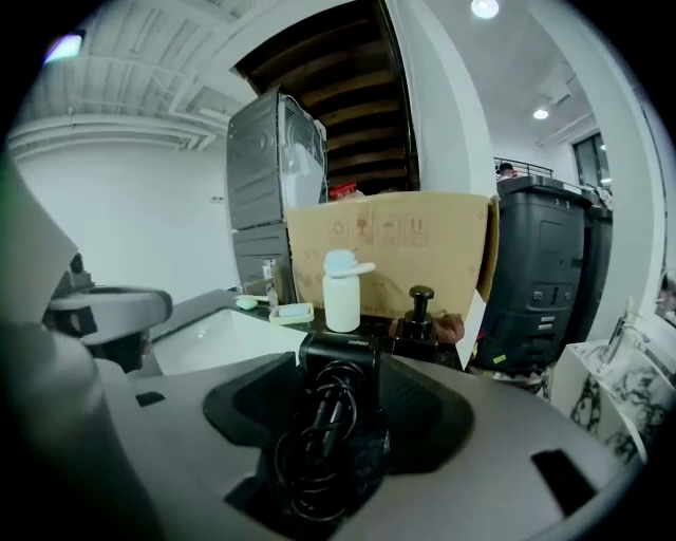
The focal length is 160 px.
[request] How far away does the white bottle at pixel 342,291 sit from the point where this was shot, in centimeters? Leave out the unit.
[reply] 32.9
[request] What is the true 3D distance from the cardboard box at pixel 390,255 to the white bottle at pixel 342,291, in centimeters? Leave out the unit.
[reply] 13.9
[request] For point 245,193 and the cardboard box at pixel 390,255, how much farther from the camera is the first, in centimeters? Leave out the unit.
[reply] 46.2
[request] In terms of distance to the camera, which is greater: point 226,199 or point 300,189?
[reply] point 226,199
